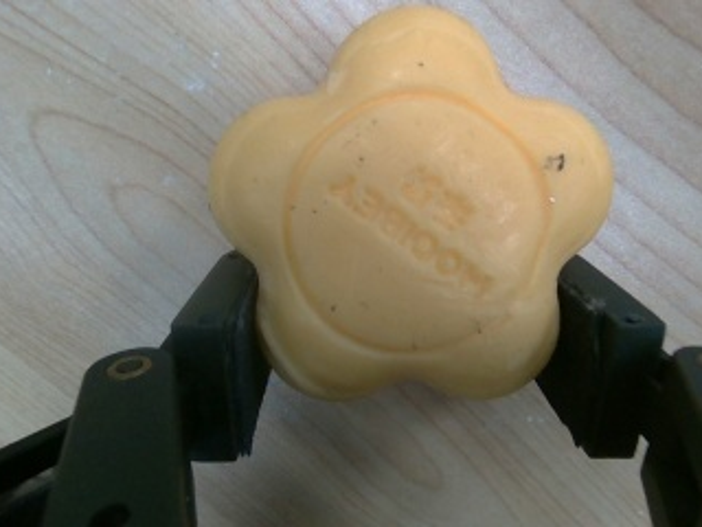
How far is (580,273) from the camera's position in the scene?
0.082 m

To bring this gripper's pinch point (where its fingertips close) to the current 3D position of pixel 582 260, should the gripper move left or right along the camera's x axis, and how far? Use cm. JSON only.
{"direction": "right", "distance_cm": 3.4}

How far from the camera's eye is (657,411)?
2.64 inches

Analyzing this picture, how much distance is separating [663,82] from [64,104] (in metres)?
0.127

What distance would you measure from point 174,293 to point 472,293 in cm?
7.1

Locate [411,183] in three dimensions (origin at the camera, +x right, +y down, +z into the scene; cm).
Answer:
(0.8, -1.1, 6.5)

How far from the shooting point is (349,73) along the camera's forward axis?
0.226 feet

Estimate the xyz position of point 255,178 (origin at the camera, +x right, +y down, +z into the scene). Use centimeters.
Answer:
(-1.4, -1.2, 7.0)

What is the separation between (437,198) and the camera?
0.214 ft

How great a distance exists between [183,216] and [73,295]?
3.2 centimetres

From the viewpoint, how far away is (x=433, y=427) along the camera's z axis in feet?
0.376

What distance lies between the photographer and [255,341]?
0.079 meters

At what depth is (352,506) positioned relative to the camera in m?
0.119

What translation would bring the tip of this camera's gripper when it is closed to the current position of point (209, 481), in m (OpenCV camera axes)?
(-0.048, 0.047, 0.007)

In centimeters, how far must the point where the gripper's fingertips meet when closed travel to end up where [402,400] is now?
2.6

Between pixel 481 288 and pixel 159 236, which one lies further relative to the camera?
pixel 159 236

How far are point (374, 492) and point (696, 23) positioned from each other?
0.418 feet

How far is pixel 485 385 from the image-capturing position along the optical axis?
74 millimetres

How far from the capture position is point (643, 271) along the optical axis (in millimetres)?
106

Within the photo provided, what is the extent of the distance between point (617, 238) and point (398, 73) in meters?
0.069

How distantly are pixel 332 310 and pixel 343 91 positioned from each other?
32 mm

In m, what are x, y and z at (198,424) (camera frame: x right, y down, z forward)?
(-0.023, 0.024, 0.072)

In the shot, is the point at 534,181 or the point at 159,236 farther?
the point at 159,236

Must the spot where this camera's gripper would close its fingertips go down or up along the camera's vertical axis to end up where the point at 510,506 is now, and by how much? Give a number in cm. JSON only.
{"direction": "down", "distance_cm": 5.5}

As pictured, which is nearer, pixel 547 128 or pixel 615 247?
pixel 547 128
